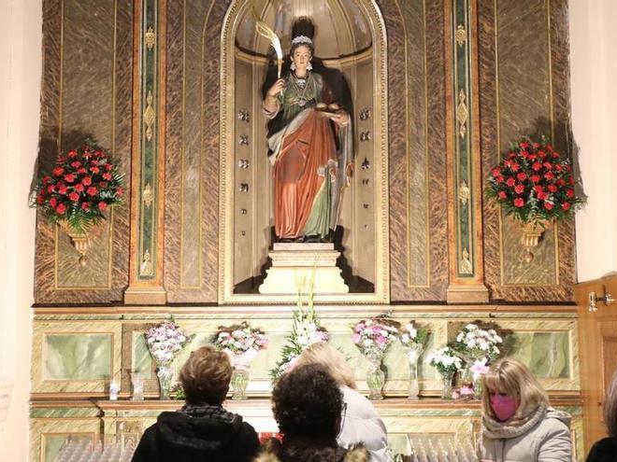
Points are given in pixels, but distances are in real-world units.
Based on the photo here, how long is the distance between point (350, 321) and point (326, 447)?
5.75 meters

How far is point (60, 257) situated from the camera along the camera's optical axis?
890cm

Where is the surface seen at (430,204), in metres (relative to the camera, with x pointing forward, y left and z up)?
(9.05, -1.16, 0.25)

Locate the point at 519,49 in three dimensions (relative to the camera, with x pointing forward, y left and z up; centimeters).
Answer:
(915, -201, 173)

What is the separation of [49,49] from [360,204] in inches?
134

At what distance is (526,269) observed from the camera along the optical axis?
8909mm

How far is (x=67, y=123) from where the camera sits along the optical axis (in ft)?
29.7

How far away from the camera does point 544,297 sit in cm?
884

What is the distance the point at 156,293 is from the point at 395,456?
2.88 m

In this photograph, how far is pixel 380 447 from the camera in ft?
14.9

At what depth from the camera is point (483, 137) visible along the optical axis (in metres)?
9.09

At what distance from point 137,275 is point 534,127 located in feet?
13.1

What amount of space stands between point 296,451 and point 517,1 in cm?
706

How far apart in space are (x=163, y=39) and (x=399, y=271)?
10.5ft

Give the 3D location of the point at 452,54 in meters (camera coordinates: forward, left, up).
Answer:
(9.16, -1.38, 1.69)

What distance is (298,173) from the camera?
30.8ft

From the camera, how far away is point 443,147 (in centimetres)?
908

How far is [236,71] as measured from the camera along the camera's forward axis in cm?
955
